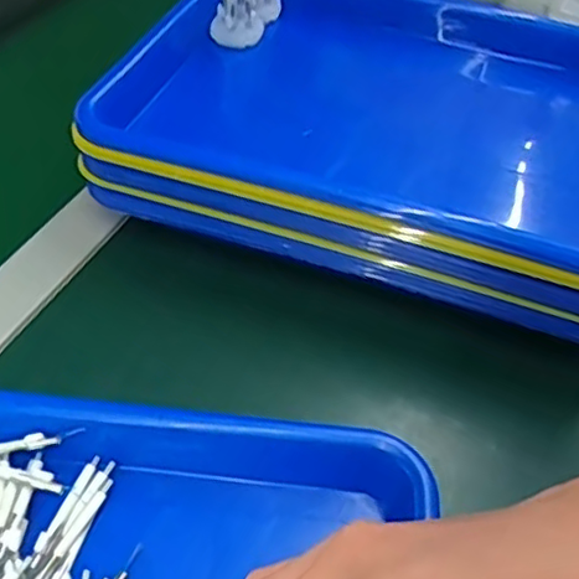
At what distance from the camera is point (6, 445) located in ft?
1.07

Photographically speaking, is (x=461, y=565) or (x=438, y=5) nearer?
(x=461, y=565)

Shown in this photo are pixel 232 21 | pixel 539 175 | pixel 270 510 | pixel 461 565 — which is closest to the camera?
pixel 461 565

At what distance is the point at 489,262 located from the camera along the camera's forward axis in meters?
0.36

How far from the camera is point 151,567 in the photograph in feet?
0.99

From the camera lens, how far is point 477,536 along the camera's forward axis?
21.4 cm

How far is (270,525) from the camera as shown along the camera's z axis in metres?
0.33

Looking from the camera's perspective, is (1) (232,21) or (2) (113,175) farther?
(1) (232,21)

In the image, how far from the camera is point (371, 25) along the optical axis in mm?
521

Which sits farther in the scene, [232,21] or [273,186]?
[232,21]

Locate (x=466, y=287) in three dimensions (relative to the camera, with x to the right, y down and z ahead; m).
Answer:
(0.093, -0.001, 0.382)

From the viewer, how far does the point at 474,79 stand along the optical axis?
0.52 metres

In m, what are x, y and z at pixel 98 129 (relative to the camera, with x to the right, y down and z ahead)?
(-0.104, -0.087, 0.399)

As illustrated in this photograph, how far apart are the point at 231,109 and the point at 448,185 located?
0.18 m

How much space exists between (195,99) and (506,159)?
22.0 cm

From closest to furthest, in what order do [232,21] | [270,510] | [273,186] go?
[270,510] → [273,186] → [232,21]

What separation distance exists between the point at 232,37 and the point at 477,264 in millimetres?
246

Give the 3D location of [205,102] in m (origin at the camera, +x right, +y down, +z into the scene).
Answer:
(-0.060, -0.133, 0.519)

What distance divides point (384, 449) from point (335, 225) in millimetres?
120

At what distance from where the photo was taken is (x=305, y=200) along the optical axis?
378mm

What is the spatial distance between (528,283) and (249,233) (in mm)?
151

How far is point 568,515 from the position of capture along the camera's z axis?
0.744ft

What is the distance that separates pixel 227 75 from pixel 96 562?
0.34m
